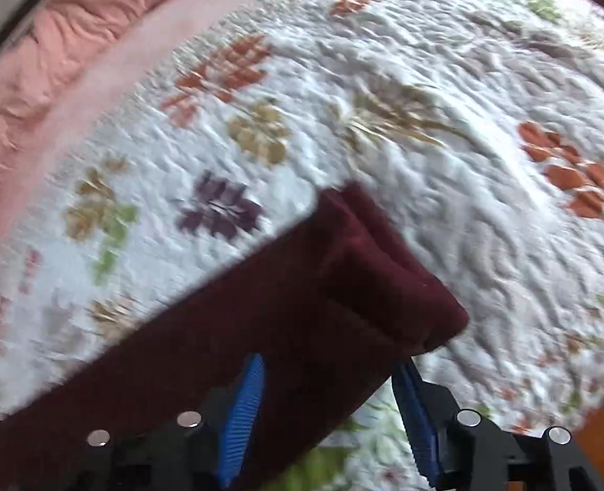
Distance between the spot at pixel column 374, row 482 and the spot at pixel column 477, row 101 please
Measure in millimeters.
248 millimeters
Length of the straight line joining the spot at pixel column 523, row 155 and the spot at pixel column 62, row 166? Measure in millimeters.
634 millimeters
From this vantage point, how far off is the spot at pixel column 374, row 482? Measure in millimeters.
116 millimeters
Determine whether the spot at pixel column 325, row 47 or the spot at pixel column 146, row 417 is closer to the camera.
The spot at pixel column 146, row 417
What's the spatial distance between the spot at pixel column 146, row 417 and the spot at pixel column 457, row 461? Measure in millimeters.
194 millimeters
